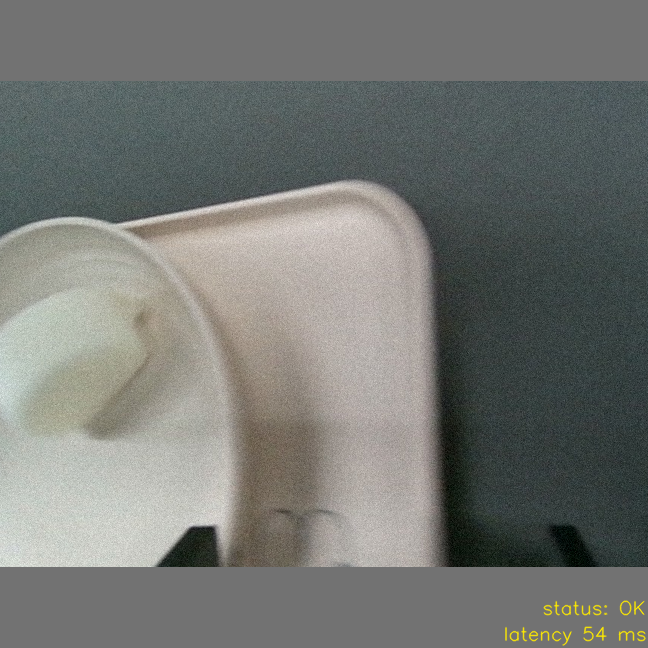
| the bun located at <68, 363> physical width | 6.0 centimeters. |
